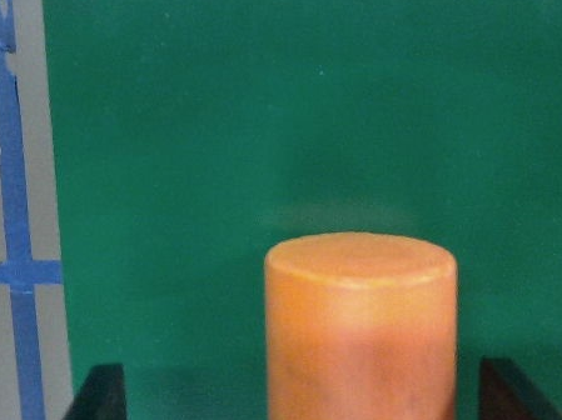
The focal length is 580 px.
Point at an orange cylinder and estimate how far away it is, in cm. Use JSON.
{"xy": [359, 303], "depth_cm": 12.8}
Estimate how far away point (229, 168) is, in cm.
15.8
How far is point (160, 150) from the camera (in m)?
0.157
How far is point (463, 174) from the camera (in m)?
0.157
